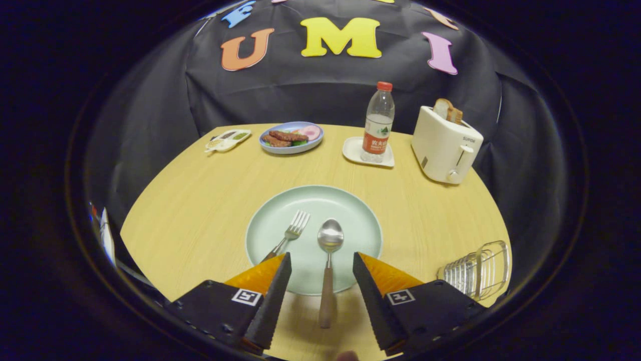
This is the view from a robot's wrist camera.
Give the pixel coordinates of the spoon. 328,265
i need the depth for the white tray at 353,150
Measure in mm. about 444 millimeters
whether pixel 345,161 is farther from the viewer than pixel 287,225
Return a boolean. true
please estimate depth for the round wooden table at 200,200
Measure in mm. about 290 millimeters
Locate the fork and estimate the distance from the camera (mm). 293,233, 240 millimeters
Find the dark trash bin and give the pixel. no dark trash bin visible
